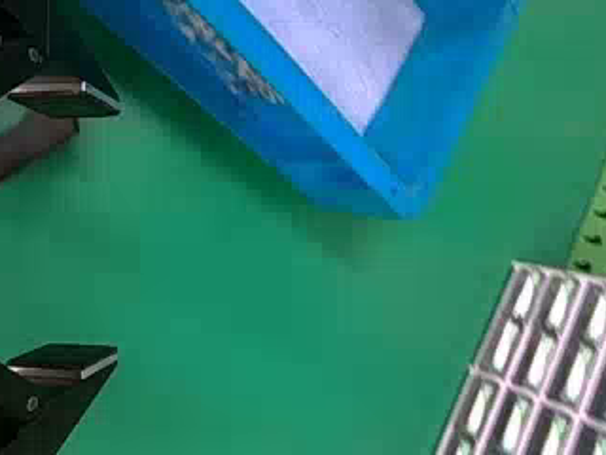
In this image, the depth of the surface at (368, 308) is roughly 43 centimetres.
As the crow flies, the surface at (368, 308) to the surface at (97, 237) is 27 centimetres.
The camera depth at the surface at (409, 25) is 38 centimetres.
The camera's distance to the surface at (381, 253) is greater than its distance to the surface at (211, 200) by 11 centimetres.
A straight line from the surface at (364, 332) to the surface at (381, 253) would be 9 centimetres long.
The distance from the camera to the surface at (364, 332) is 43 centimetres.
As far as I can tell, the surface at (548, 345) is 50 centimetres from the camera.
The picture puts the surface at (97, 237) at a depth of 28 centimetres.
